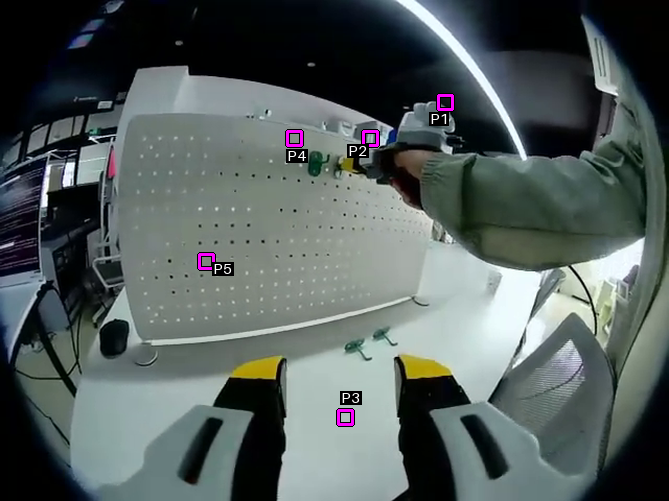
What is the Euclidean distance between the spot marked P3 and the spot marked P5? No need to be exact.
around 297 mm
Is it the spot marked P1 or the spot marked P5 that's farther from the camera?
the spot marked P1
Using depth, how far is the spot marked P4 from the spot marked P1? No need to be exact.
around 3434 mm
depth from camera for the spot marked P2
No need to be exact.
around 2662 mm
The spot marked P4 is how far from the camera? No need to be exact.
around 317 mm
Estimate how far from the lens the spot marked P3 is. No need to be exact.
around 229 mm
